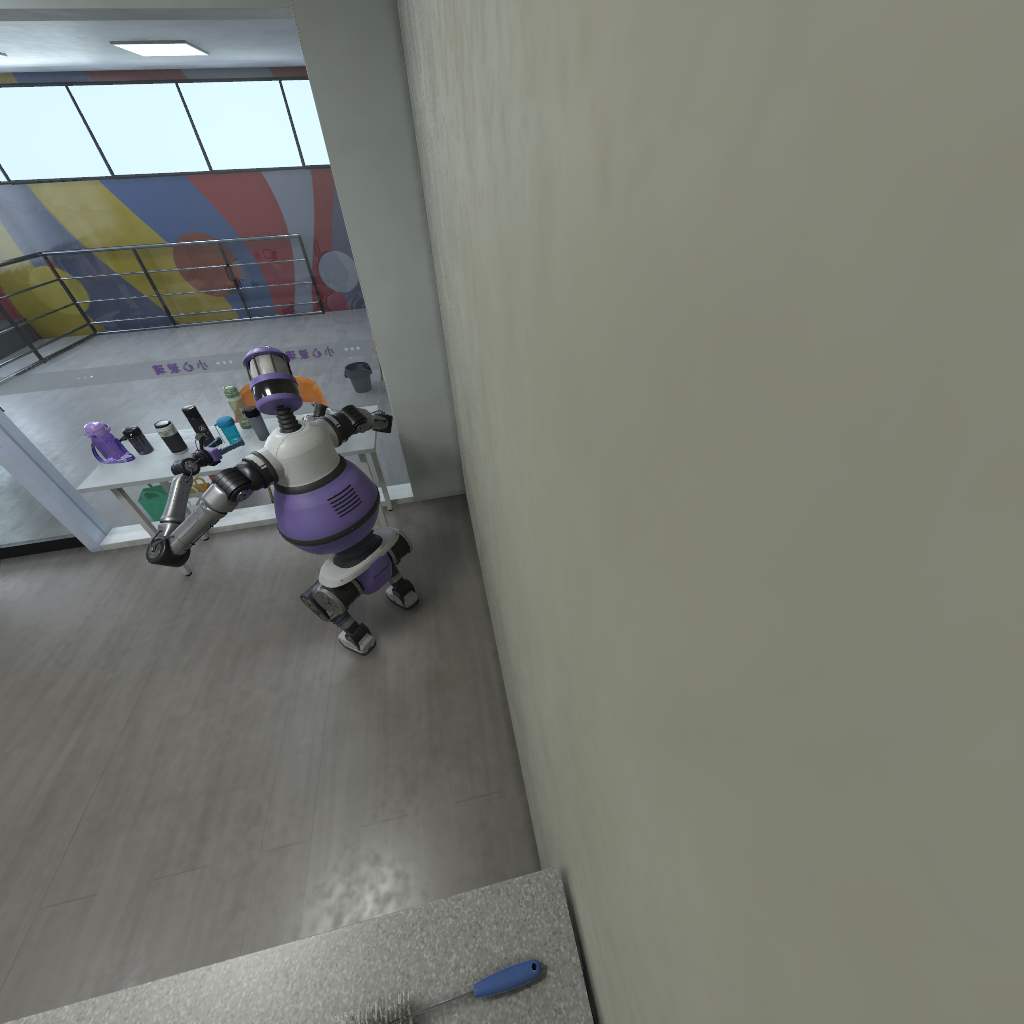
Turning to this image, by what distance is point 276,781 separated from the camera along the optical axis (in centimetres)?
168.9

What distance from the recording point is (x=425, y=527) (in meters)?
2.790

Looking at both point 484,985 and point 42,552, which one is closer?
point 484,985

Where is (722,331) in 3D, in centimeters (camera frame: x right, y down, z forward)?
(6.4, -5.4, 12.5)

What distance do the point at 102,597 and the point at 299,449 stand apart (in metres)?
2.043

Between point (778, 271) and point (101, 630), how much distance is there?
3247mm

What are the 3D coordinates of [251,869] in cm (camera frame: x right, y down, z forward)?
(-93.4, 128.2, 148.3)

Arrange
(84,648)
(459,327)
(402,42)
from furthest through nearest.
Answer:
(84,648) → (402,42) → (459,327)

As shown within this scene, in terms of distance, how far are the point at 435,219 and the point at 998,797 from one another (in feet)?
5.496

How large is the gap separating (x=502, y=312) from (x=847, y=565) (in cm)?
45.1

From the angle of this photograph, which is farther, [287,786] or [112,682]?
[112,682]

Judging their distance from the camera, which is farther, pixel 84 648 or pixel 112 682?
pixel 84 648

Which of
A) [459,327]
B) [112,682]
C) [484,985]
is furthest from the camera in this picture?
[112,682]

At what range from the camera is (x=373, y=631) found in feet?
7.219

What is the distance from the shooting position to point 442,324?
221.6 centimetres

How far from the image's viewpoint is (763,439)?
0.116m

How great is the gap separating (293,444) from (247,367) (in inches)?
11.43

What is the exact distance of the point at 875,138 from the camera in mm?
77

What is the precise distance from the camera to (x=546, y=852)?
111.5cm

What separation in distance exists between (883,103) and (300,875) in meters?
2.112

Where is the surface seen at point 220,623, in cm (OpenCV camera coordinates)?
(-160.2, 61.3, 227.3)

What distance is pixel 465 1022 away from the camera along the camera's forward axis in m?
0.631

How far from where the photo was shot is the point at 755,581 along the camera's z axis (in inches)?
5.06
